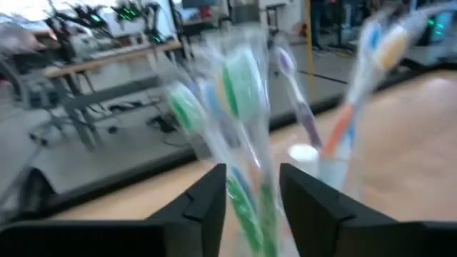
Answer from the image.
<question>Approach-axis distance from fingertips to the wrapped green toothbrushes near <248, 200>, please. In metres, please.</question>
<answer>About 0.014 metres</answer>
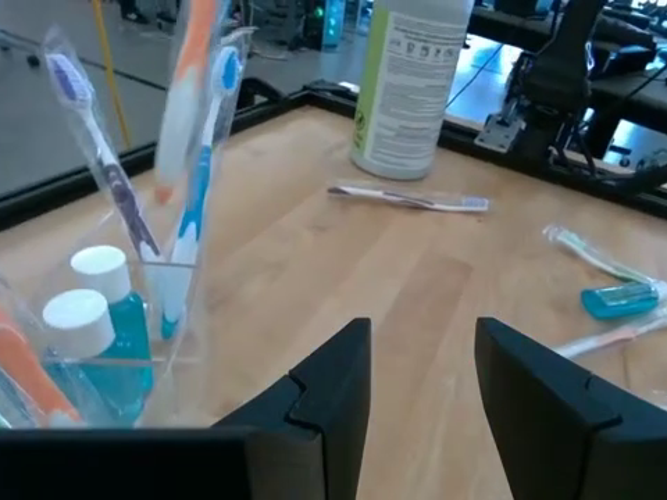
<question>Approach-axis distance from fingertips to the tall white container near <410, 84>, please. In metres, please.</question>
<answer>About 0.429 metres</answer>
